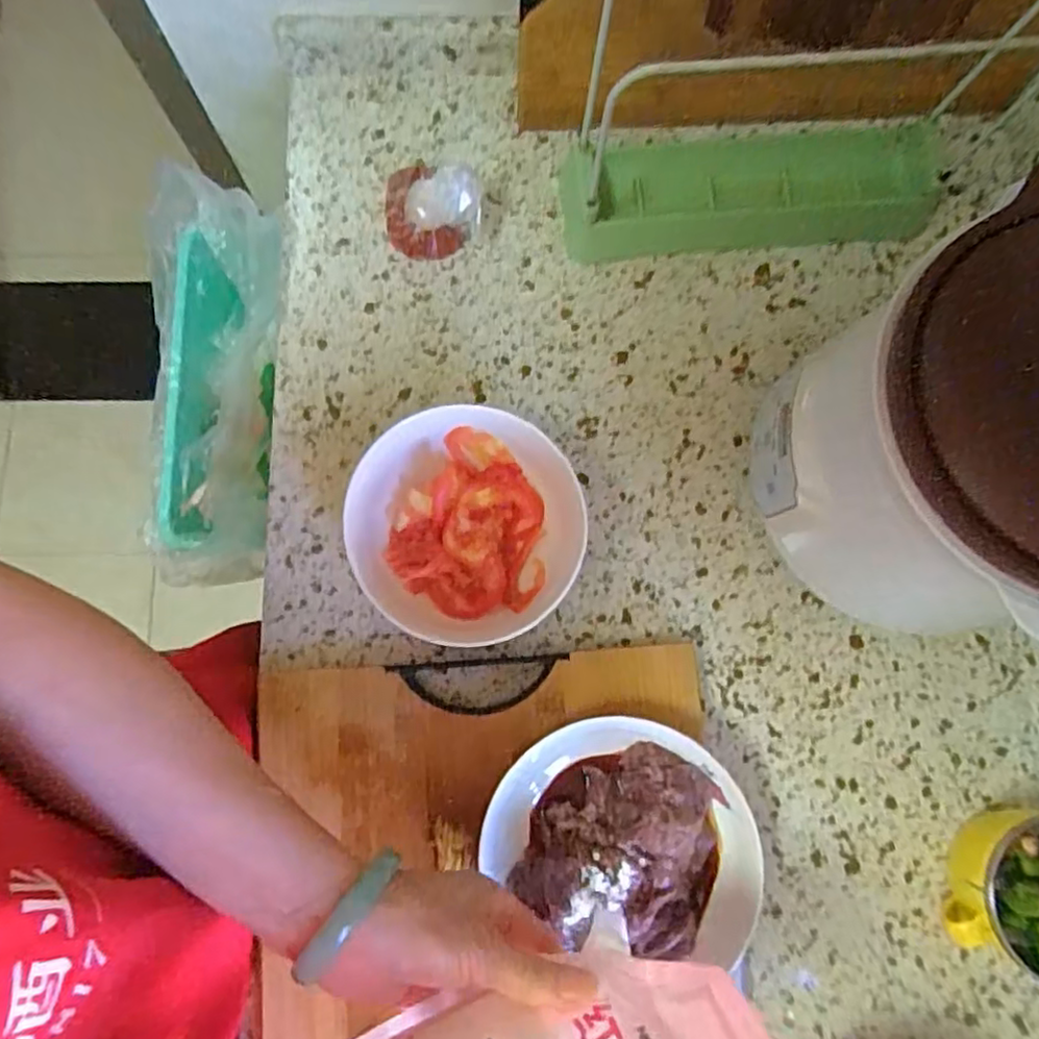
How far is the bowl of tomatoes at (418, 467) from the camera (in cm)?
46.9
